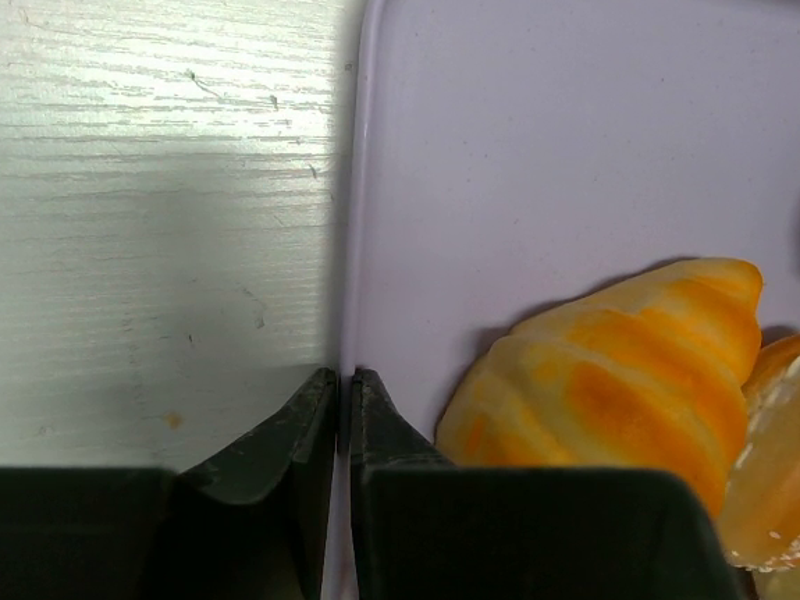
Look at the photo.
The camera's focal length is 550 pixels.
how far from the croissant seen at column 626, row 376 are the gripper tips right now
Report lengths in millimetres. Leave out the unit.
=> 70
